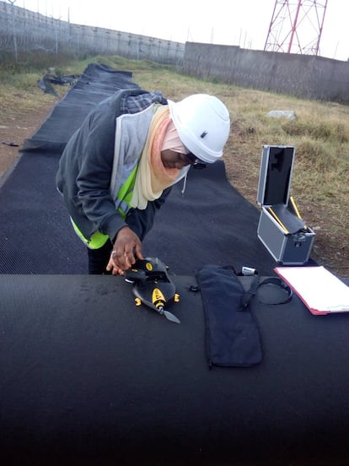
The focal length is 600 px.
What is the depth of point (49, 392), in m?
2.200
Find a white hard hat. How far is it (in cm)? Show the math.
Position in the image: (201, 125)
Endpoints: (188, 97), (217, 158)
Size in pixels = sqrt((217 - 188)^2 + (158 - 97)^2) = 68 px
Real size ≈ 26.8 cm
Distance from the camera = focal length * real size / size in pixels = 600 * 26.8 / 68 = 236.5 cm
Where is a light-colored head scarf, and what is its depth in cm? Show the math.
Position in the image: (153, 161)
Endpoints: (144, 208), (168, 106)
Size in pixels = sqrt((168 - 144)^2 + (208 - 106)^2) = 105 px
Real size ≈ 43.6 cm
Distance from the camera = focal length * real size / size in pixels = 600 * 43.6 / 105 = 249.1 cm
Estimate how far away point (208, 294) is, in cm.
247.3
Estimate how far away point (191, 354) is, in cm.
228.8
